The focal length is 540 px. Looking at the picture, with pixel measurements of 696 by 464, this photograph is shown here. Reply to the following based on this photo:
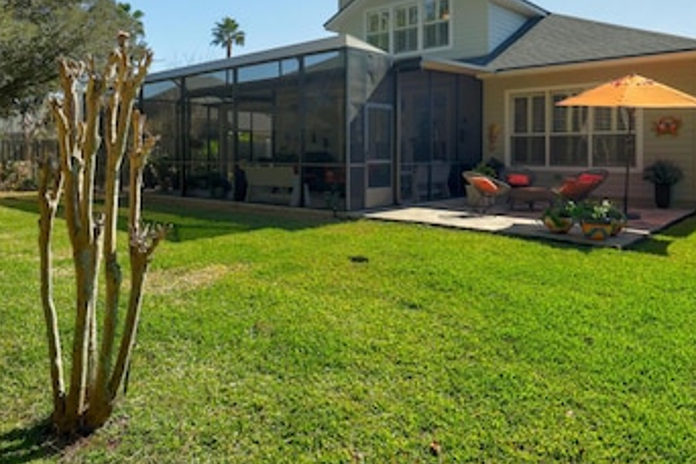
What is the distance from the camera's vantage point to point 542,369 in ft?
12.4

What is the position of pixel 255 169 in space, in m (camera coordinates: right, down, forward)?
(-2.04, -1.38, 11.38)

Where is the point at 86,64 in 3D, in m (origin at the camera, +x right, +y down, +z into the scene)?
(-1.21, -0.77, 2.28)

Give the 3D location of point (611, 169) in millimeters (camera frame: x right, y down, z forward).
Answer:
(5660, -1449, 12392)

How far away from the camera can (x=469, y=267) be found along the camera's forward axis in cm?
635

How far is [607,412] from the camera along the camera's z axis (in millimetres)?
3278

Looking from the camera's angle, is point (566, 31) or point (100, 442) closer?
point (100, 442)

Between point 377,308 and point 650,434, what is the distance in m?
2.29

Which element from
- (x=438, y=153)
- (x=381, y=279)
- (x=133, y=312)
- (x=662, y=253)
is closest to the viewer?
(x=133, y=312)

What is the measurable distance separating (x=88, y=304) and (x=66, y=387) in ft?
2.67

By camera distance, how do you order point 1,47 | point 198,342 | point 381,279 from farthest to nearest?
point 1,47 > point 381,279 > point 198,342

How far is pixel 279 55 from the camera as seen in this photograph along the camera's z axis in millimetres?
10286

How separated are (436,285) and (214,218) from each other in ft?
18.5

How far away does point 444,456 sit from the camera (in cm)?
276

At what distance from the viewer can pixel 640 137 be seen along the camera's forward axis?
12.1 metres

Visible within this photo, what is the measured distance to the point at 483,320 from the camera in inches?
184

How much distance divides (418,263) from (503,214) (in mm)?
4475

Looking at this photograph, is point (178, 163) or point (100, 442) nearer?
point (100, 442)

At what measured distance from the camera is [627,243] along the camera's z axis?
25.9 feet

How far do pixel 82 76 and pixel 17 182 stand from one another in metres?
15.2

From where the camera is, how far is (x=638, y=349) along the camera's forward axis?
4.22 meters

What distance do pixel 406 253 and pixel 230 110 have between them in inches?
247
